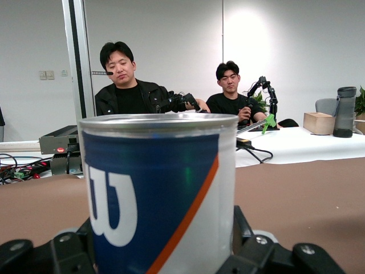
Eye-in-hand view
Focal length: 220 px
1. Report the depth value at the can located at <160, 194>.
9 centimeters
